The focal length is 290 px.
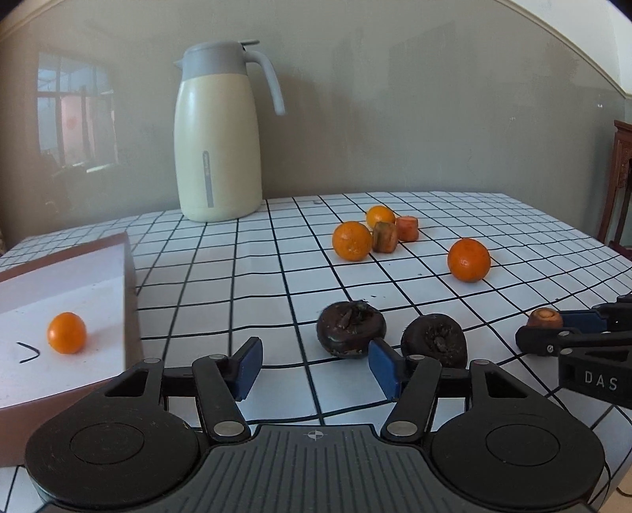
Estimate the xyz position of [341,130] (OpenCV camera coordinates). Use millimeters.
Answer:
(50, -272, 518)

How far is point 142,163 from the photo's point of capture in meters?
0.463

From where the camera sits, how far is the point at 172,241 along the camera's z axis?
361mm

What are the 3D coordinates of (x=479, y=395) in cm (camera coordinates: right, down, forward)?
(4.6, 3.5, 6.9)

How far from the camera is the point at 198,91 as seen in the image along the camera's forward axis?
13.02 inches

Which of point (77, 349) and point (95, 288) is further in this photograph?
point (95, 288)

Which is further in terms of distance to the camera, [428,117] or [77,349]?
[428,117]

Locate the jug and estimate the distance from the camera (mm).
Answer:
(219, 134), 360 mm

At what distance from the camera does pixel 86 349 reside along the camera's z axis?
6.72 inches

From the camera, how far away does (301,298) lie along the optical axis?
24.5cm

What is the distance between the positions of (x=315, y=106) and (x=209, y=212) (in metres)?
0.282

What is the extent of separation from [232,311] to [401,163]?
1.623ft

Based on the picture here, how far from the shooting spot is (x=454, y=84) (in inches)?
19.86

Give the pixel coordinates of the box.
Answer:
(130, 292)

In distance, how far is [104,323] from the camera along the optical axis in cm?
20.2

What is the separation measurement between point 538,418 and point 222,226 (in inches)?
16.20

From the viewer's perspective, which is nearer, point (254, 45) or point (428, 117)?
point (254, 45)

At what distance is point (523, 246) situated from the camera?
0.344 m

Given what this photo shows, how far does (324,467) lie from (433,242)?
34.1 cm
